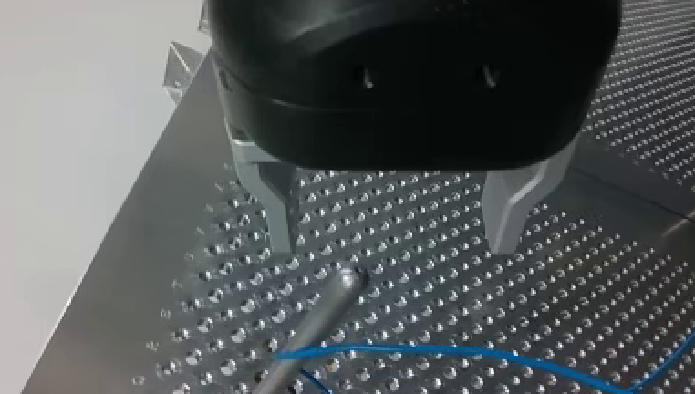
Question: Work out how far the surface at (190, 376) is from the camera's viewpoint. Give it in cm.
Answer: 30.3 cm

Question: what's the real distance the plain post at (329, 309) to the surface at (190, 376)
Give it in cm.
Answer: 14.2 cm

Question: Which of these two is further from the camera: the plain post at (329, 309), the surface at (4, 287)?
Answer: The surface at (4, 287)

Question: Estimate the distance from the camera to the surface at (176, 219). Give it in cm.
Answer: 35.7 cm

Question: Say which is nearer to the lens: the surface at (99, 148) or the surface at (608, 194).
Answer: The surface at (99, 148)

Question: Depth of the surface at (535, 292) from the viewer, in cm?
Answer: 43.7 cm

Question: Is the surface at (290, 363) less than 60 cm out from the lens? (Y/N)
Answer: Y

